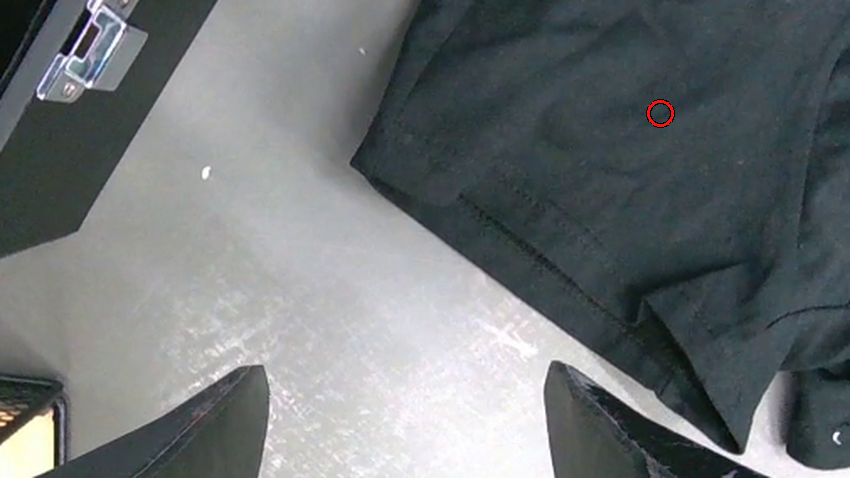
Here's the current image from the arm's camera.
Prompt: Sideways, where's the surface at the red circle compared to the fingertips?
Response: Roughly 0.082 m right.

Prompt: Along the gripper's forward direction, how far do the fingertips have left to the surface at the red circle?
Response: About 0.101 m along the axis.

